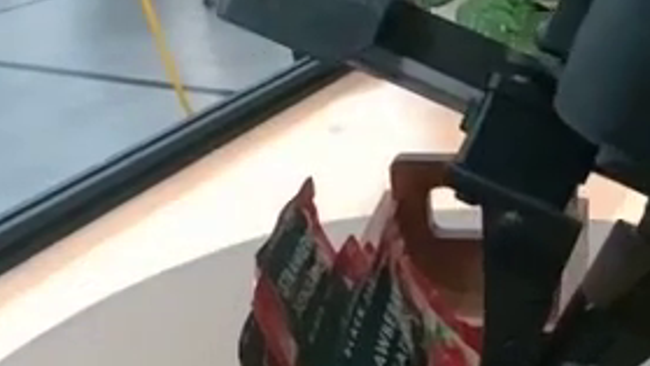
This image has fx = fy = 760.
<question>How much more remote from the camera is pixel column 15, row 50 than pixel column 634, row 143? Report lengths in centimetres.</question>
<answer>approx. 398.9 centimeters</answer>
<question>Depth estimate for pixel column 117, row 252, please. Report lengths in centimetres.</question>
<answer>approx. 38.3 centimeters</answer>
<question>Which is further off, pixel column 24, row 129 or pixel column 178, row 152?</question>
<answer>pixel column 24, row 129</answer>
